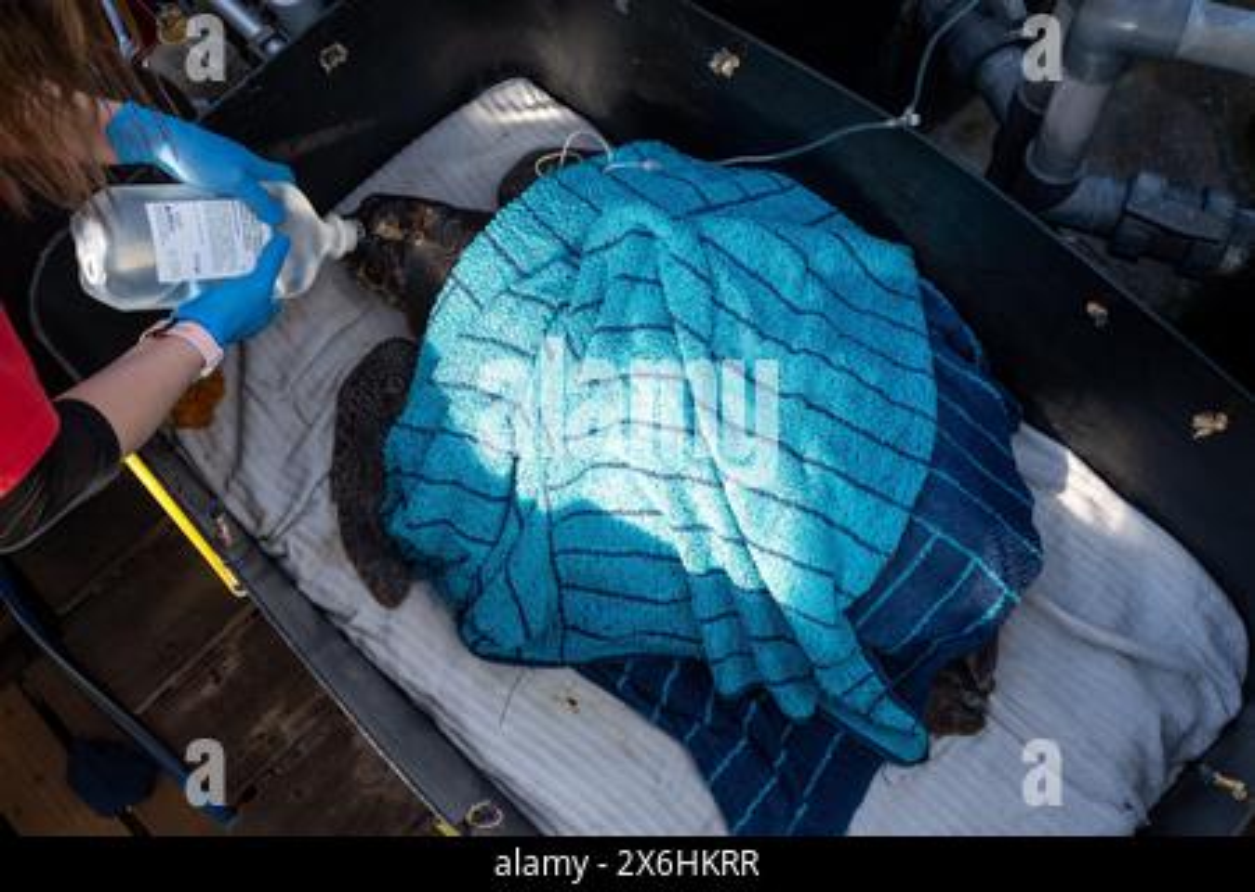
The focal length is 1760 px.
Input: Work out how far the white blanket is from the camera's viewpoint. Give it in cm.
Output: Roughly 165 cm.
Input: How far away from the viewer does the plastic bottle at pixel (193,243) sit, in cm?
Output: It's roughly 158 cm from the lens.
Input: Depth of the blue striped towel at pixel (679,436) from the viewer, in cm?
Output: I'd estimate 160 cm.
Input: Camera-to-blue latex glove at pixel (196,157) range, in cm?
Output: I'd estimate 161 cm.
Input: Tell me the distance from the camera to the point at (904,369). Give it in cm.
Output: That's 166 cm.
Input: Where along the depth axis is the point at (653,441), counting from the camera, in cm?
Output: Estimated at 160 cm.
